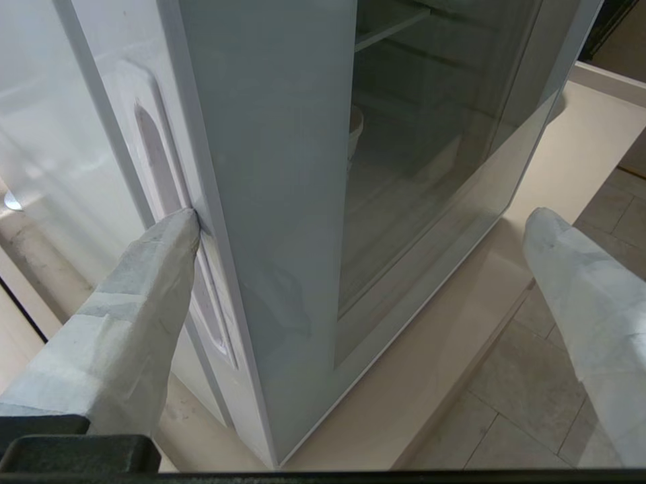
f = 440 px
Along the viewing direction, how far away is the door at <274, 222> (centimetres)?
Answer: 14.8
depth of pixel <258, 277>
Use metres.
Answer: 0.157
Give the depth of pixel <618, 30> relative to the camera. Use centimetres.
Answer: 168.4
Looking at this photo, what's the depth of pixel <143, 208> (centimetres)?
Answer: 16.1
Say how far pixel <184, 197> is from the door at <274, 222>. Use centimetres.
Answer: 3.2
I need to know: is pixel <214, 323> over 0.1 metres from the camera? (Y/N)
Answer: Y
